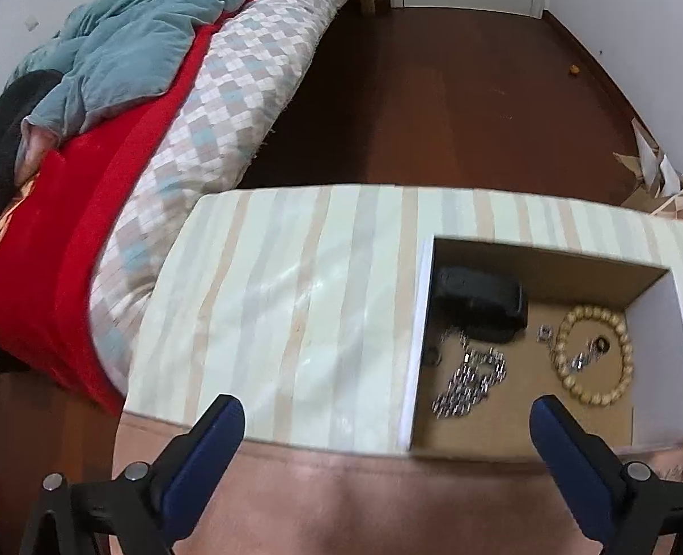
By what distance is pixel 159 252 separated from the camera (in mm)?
322

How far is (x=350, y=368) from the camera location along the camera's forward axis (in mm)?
237

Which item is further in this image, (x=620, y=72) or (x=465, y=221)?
(x=620, y=72)

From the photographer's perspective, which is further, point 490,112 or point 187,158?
point 490,112

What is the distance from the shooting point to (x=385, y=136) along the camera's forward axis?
0.998 metres

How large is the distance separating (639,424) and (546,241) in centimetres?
17.0

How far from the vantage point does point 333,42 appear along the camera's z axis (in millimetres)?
1416

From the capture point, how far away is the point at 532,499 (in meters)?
0.169

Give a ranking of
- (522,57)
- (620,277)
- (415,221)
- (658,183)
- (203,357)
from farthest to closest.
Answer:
1. (522,57)
2. (658,183)
3. (415,221)
4. (203,357)
5. (620,277)

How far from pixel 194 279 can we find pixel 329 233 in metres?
0.130

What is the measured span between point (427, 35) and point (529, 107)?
72.1cm

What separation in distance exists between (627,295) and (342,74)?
134.8 cm

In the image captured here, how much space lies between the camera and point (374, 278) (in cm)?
26.8

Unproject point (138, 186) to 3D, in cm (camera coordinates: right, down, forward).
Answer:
(-23.0, -10.3, 33.3)

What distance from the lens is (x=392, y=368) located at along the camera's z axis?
232mm

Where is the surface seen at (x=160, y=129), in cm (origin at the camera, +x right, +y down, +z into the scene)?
(-24.1, -19.3, 38.1)

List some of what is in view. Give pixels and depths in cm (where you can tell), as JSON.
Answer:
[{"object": "black watch", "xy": [482, 303], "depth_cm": 19.2}, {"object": "silver chain bracelet", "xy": [468, 382]}, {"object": "striped cloth", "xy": [292, 308], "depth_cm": 26.7}, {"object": "wooden bead bracelet", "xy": [618, 385]}, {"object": "open cardboard box", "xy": [666, 359], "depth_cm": 14.8}]

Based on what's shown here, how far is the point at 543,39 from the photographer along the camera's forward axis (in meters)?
1.291
